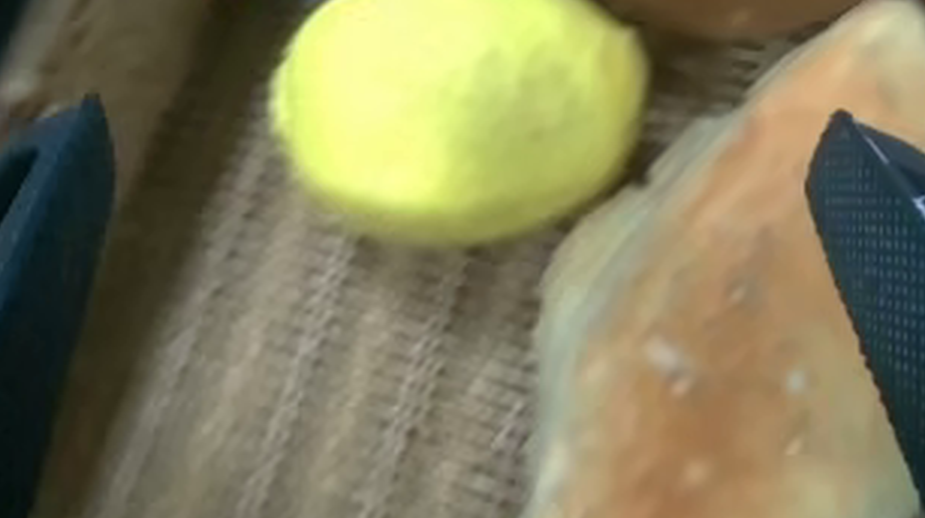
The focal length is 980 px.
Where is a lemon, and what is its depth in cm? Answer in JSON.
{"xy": [459, 76], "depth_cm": 19.2}
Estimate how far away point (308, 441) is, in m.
0.240
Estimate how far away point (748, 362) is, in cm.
17.6
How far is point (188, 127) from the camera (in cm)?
25.9
